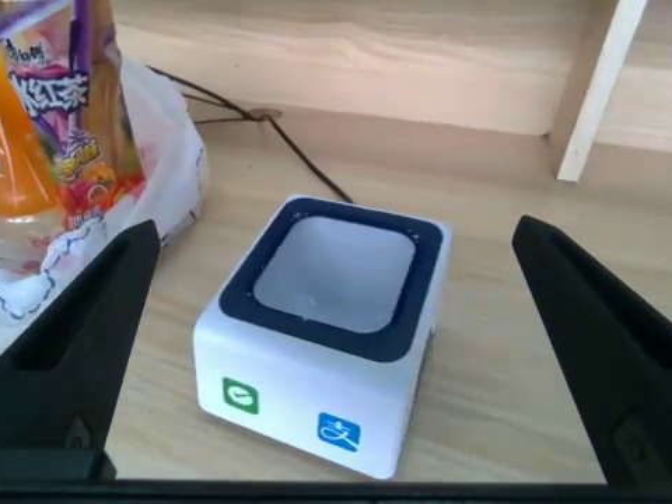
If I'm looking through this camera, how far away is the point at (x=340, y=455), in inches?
It's 7.9 in away.
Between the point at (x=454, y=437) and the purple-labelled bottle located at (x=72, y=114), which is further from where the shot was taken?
The farther one is the purple-labelled bottle located at (x=72, y=114).
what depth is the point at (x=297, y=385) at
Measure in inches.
Maybe 7.5 in.
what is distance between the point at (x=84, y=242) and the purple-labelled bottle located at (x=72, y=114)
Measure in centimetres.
Close to 8.1 cm.
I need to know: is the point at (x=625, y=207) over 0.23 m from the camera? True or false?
true
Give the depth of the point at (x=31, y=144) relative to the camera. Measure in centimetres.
Around 32.4 cm.
